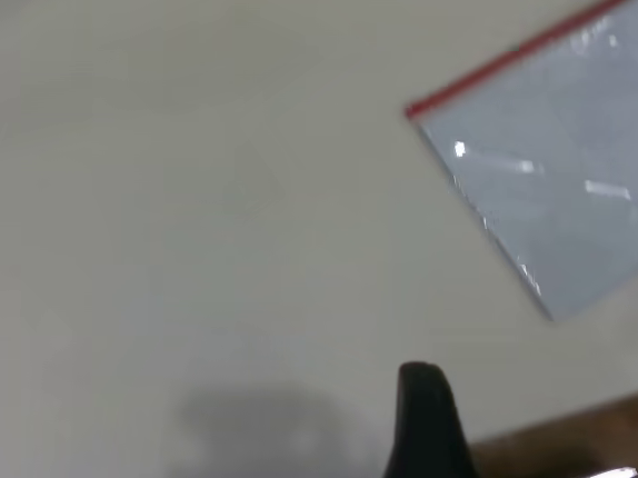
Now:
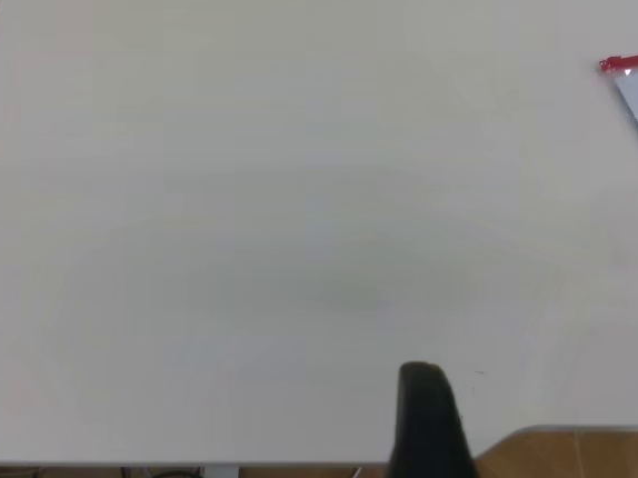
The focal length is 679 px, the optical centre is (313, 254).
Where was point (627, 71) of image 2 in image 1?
[427, 112]
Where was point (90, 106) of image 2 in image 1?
out of view
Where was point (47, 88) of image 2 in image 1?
out of view
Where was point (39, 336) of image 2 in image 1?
out of view
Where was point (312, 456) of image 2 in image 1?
out of view
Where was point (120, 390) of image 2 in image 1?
out of view
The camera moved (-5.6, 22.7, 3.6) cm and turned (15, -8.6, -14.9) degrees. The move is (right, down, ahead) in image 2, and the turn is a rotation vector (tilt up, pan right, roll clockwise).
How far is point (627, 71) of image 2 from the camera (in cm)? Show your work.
Match in image 1: (427, 112)
Lens distortion: small
With the camera's turn undone = (427, 112) rotated by (-15, 8.6, 14.9) degrees = (543, 337)
Disparity in y = 337 − 71 = 266 px
Pixels from centre = 337 − 254 = 83 px
Depth = (focal length × move down − pixels from centre × move ahead) ÷ disparity = (679 × 22.7 − 83 × 3.6) ÷ 266 = (15413.3 − 298.8) ÷ 266 = 15114.5 ÷ 266 = 56.8 cm
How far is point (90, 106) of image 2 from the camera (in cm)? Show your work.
Match in image 1: out of view, so can't triangulate
Depth by eye ≈ 56.0 cm
